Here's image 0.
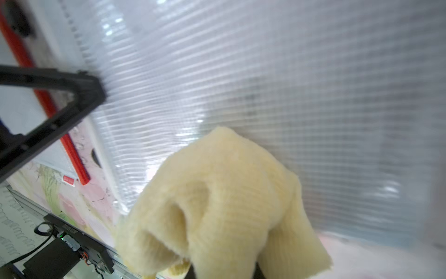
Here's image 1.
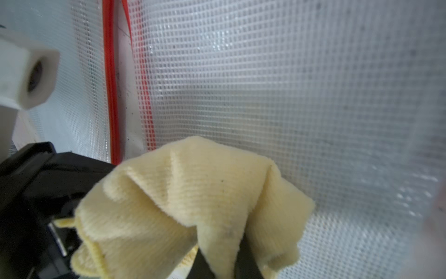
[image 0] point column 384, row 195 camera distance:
7 centimeters.
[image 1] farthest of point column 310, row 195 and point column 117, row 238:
Point column 310, row 195.
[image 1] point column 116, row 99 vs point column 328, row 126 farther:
Point column 116, row 99.
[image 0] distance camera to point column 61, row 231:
30 centimeters.
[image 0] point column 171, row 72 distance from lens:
8 centimeters.
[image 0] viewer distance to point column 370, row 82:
5 centimeters.
